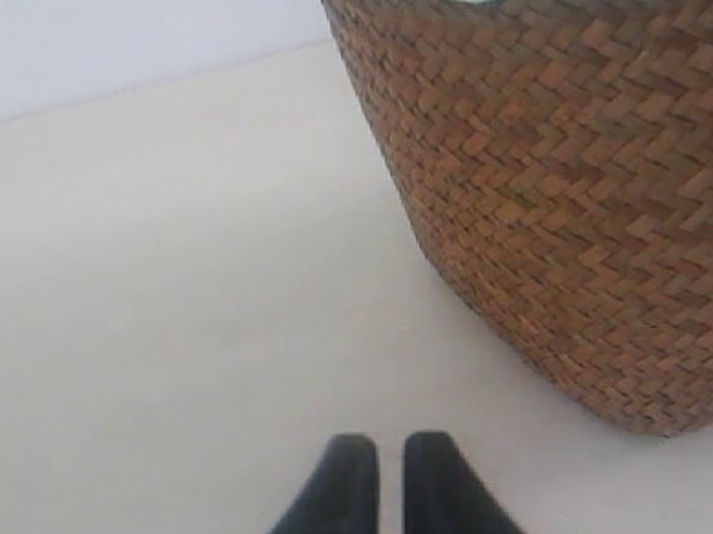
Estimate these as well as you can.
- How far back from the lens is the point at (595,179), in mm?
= 253
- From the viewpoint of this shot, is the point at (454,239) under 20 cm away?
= no
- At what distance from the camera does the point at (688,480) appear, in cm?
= 30
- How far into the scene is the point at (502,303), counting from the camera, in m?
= 0.33
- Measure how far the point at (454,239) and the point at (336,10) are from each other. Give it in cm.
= 9
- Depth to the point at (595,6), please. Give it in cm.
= 21
